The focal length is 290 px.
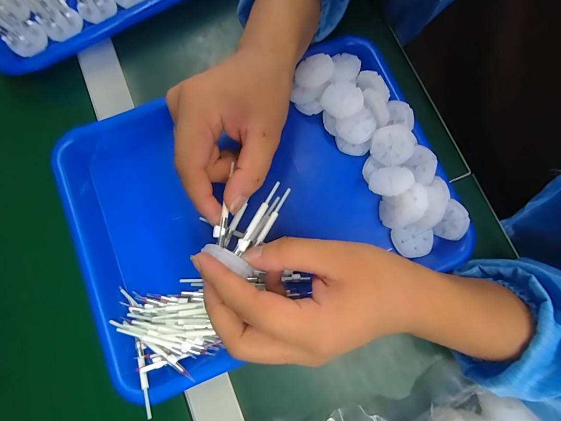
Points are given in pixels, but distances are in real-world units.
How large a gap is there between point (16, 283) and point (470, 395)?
846 mm

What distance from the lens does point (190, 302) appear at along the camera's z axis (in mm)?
257

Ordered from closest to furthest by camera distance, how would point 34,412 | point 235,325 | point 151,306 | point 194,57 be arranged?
point 235,325 < point 151,306 < point 194,57 < point 34,412

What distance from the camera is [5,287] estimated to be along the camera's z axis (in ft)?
2.093

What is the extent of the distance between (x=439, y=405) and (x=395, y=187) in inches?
7.48

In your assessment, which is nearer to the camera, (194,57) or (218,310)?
(218,310)

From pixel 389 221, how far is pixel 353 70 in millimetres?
151

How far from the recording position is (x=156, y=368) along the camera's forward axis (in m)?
0.240

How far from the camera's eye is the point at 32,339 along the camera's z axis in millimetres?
643

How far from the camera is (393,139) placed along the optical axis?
268mm

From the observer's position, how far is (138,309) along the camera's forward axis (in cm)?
25.6

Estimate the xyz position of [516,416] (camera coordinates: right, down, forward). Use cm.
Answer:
(18.5, 16.2, 23.1)

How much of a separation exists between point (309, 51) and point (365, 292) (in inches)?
9.44

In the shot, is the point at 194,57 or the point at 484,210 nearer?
the point at 484,210

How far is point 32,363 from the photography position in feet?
2.048

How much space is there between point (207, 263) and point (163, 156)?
0.533 ft

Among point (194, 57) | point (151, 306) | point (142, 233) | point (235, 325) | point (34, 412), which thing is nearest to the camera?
point (235, 325)

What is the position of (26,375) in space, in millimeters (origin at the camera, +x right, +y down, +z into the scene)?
(-527, 343, 611)

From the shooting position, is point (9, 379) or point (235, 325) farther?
point (9, 379)

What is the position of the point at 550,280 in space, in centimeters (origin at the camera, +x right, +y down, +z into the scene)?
(19.6, 5.1, 21.4)

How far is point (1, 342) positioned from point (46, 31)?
643 millimetres

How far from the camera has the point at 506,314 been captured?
0.200 meters

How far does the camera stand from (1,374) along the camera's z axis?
59.0 cm
